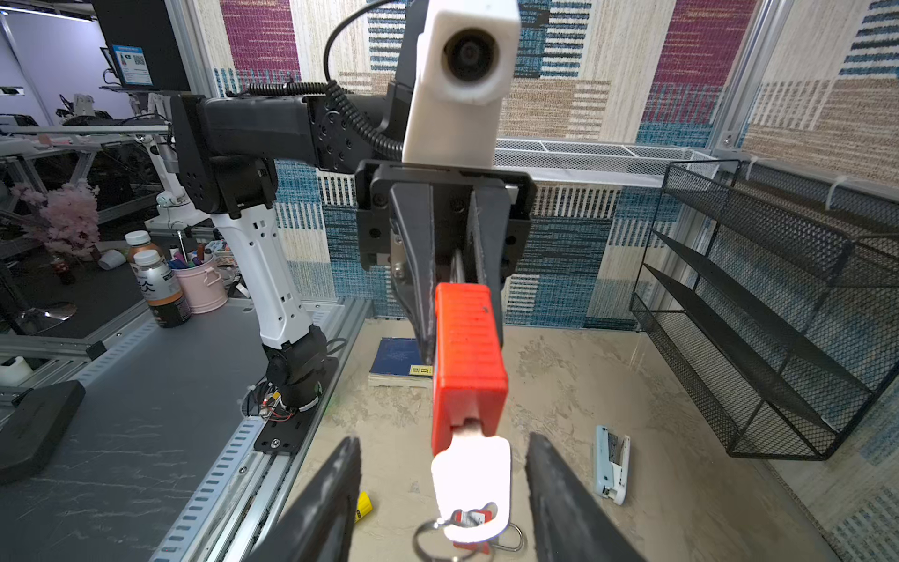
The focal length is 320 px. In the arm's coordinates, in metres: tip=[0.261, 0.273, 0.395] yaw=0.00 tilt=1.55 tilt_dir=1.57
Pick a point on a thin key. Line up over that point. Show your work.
Thin key: pixel (475, 453)
Going straight down, the gripper lands at: (441, 458)
Offset right in the picture ≈ 0.010 m
Offset up in the picture ≈ -0.002 m
Picture right, in the arm's axes = (cos(yaw), sin(yaw)) = (cos(0.00), sin(0.00)) = (1.000, 0.000)
Picture up, in the arm's axes = (-sin(yaw), cos(yaw)) = (0.000, 1.000)
Move = offset right × picture right + offset up × picture up = 0.010 × (1.000, 0.000) + (-0.002) × (0.000, 1.000) = (0.010, -0.002) m
New position = tip + move = (0.261, 0.273) + (0.010, -0.002) = (0.271, 0.271) m
Distance to move = √(0.010² + (-0.002)²) = 0.010 m
Already lined up (within 0.02 m)? 0.010 < 0.02, so yes
